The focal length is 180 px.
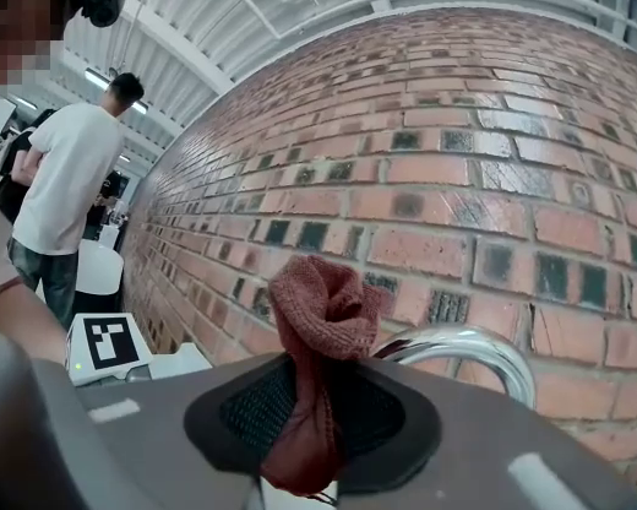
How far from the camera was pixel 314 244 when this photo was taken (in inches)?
11.15

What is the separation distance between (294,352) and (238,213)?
1.320ft

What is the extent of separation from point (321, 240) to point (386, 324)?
149mm

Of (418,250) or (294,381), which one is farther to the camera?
(418,250)

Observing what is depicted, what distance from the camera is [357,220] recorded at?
0.26 m

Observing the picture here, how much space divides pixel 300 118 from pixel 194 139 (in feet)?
4.15

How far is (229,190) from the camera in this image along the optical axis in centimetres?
48.3

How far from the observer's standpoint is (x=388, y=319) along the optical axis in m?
0.20

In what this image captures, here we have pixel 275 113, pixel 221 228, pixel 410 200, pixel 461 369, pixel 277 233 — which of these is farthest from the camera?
pixel 275 113

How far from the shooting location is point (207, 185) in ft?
1.95

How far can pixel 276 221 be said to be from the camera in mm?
342

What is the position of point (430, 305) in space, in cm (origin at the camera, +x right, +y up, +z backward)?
(12.5, -5.6, -18.3)

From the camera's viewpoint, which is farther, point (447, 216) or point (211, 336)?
point (211, 336)

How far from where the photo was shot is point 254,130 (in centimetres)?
55.1

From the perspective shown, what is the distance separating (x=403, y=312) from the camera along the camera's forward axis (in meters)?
0.20

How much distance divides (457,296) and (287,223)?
0.28 meters

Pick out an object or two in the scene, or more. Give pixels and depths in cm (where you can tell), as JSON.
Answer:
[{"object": "rust-brown knitted cloth", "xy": [320, 308], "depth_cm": 8.8}, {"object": "white T-shirt", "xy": [61, 184]}]

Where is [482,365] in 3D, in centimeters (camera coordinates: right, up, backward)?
(17.3, -11.6, -13.8)
